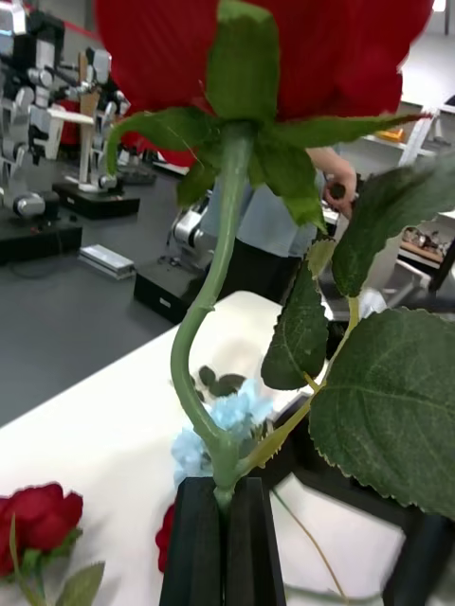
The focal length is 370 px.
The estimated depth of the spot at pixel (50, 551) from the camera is thirty-four centimetres.
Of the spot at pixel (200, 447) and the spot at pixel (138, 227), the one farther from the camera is the spot at pixel (138, 227).
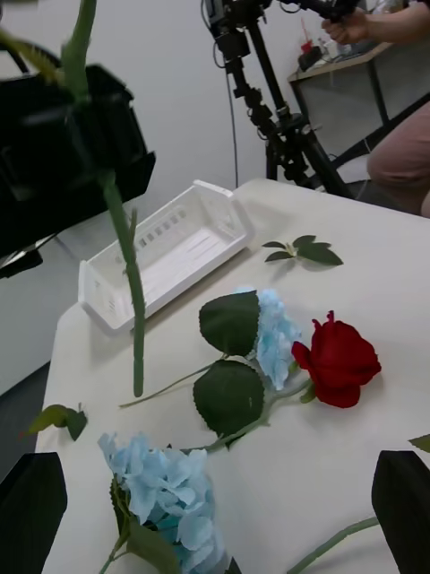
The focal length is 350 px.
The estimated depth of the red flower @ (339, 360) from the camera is thirty-five centimetres.
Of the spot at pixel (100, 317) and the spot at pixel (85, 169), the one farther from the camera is the spot at pixel (100, 317).
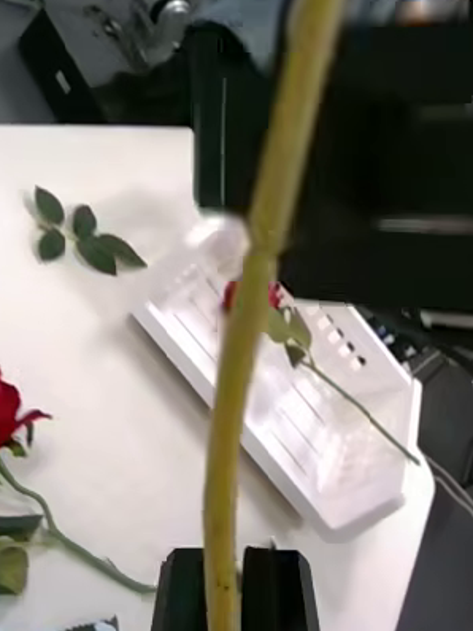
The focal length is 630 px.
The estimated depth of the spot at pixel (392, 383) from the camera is eighty-eight centimetres.
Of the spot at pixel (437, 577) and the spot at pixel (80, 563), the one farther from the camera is the spot at pixel (437, 577).
